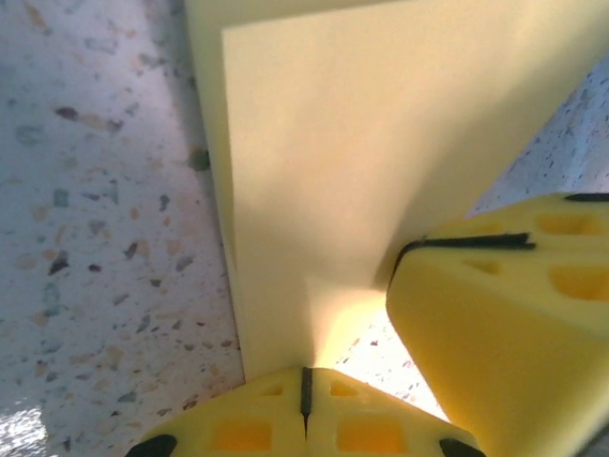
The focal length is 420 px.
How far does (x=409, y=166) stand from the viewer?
0.072 metres

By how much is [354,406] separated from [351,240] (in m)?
0.029

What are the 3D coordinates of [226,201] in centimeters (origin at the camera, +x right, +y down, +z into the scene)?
(-1.2, -0.4, 6.3)

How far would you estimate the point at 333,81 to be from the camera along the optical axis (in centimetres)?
5.9

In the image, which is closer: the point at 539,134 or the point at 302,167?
the point at 302,167

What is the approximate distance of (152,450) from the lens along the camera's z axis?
60mm

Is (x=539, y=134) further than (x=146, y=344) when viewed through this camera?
Yes

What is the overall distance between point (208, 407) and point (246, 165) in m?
0.043

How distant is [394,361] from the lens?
4.44 inches

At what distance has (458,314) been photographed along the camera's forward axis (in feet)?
0.212

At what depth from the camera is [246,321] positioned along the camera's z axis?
7.5 cm

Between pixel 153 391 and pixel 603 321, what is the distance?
0.224ft

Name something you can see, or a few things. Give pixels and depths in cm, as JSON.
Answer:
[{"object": "paper", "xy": [386, 174], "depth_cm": 7.1}]

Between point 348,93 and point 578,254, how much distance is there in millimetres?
45

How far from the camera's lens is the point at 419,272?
7.2 cm

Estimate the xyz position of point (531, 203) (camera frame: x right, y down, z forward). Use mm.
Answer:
(48, -5, 88)

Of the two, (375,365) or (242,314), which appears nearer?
(242,314)

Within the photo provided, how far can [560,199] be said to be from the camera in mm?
88
